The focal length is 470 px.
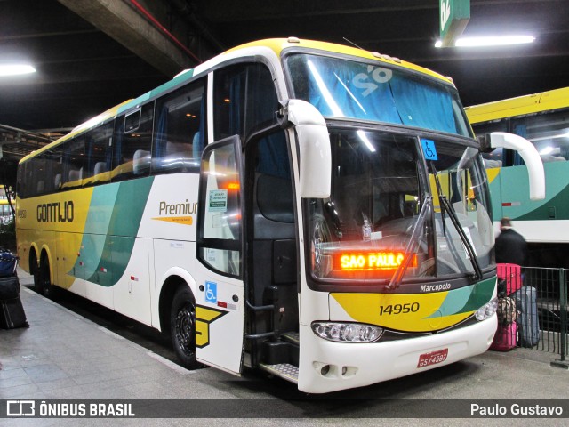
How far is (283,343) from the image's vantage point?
4.51 metres

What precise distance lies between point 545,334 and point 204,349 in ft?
17.5

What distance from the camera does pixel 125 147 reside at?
7539 mm

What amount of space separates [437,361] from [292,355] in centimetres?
138

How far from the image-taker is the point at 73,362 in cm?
586

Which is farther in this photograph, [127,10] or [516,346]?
[127,10]

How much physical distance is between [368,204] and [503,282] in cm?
321

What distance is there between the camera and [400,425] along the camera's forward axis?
13.2 feet

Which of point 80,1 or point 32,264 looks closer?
point 80,1

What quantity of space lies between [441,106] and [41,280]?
10761 millimetres

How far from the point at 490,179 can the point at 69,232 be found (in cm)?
883

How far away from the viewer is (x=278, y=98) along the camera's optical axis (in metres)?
4.31

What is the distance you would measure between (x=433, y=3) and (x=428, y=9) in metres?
0.75

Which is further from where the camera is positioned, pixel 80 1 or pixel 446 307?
pixel 80 1

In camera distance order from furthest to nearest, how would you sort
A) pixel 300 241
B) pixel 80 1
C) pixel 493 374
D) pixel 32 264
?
pixel 32 264 → pixel 80 1 → pixel 493 374 → pixel 300 241

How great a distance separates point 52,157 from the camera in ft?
37.1

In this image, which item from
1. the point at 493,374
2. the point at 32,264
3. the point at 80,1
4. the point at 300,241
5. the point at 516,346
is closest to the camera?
the point at 300,241

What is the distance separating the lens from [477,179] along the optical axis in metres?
5.26

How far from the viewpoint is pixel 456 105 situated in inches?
214

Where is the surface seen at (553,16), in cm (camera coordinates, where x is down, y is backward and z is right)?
(-501, -1192, 684)

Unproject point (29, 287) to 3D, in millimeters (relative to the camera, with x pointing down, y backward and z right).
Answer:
(2066, -13047, -7088)

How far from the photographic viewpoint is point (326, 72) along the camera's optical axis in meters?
4.55

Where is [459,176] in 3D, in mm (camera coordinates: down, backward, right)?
(-398, -5055, 1883)
